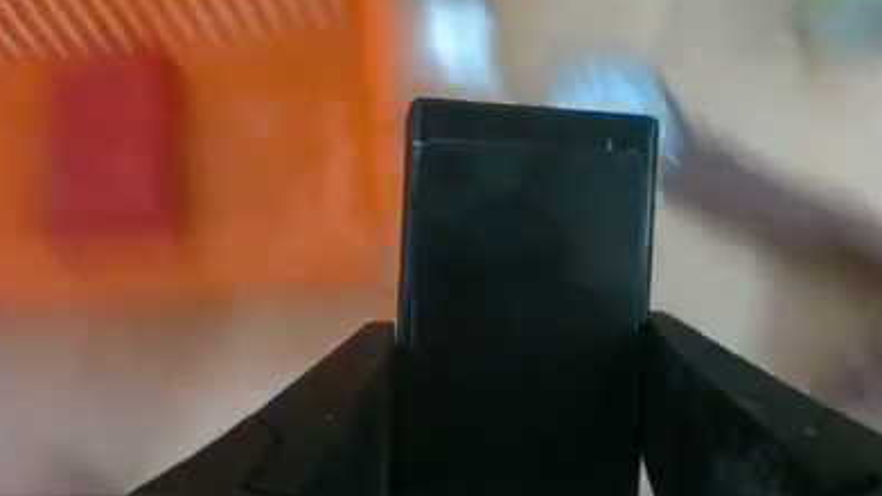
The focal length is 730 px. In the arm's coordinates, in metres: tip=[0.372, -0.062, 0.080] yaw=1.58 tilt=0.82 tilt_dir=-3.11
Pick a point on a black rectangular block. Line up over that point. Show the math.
Black rectangular block: pixel (522, 332)
Spot straight below the gripper: (521, 353)
Error right in the picture ≈ -0.001 m
Error up in the picture ≈ -0.002 m
Picture right, in the arm's axes = (cos(yaw), sin(yaw)) = (cos(1.58), sin(1.58)) = (-0.009, 1.000)
Picture up, in the arm's axes = (-sin(yaw), cos(yaw)) = (-1.000, -0.009)
Move = error right × picture right + error up × picture up = -0.001 × (-0.009, 1.000) + (-0.002) × (-1.000, -0.009) = (0.002, -0.001) m
Goal = tip + move = (0.372, -0.062) + (0.002, -0.001) = (0.374, -0.063) m
Length of the move = √(0.002² + (-0.001)²) = 0.002 m
Lined up already (within 0.02 m)? 0.002 < 0.02, so yes
